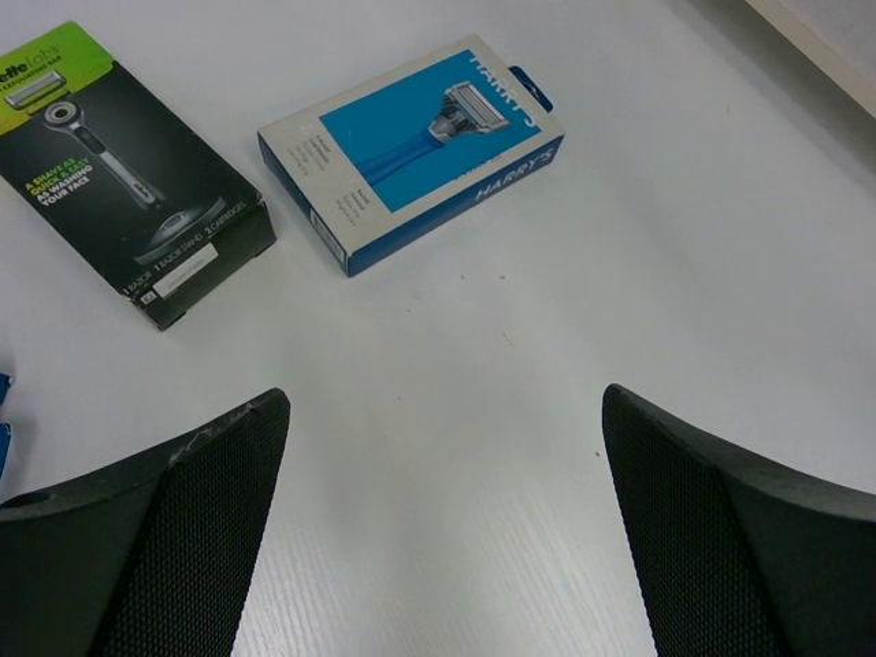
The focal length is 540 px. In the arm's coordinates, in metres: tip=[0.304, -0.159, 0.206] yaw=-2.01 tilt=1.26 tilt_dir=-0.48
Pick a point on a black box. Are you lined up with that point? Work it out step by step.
Black box: pixel (144, 199)
Spot straight below the gripper: (400, 478)
Error right in the picture ≈ -0.156 m
Error up in the picture ≈ 0.147 m
Picture right, in the arm's axes = (cos(yaw), sin(yaw)) = (cos(-2.01), sin(-2.01)) = (-0.425, -0.905)
Picture up, in the arm's axes = (-sin(yaw), cos(yaw)) = (0.905, -0.425)
Move = error right × picture right + error up × picture up = -0.156 × (-0.425, -0.905) + 0.147 × (0.905, -0.425) = (0.199, 0.079) m
Goal = tip + move = (0.304, -0.159) + (0.199, 0.079) = (0.503, -0.080) m
Distance to move = √(0.199² + 0.079²) = 0.214 m
Lined up (within 0.02 m)? 0.214 ≥ 0.02, so no
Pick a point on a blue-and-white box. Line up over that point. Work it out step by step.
Blue-and-white box: pixel (385, 160)
Spot straight below the gripper: (400, 478)
Error right in the picture ≈ -0.019 m
Error up in the picture ≈ 0.203 m
Picture right, in the arm's axes = (cos(yaw), sin(yaw)) = (cos(-2.01), sin(-2.01)) = (-0.425, -0.905)
Picture up, in the arm's axes = (-sin(yaw), cos(yaw)) = (0.905, -0.425)
Move = error right × picture right + error up × picture up = -0.019 × (-0.425, -0.905) + 0.203 × (0.905, -0.425) = (0.192, -0.069) m
Goal = tip + move = (0.304, -0.159) + (0.192, -0.069) = (0.496, -0.228) m
Distance to move = √(0.192² + (-0.069)²) = 0.204 m
Lined up to begin with (within 0.02 m)? 0.204 ≥ 0.02, so no
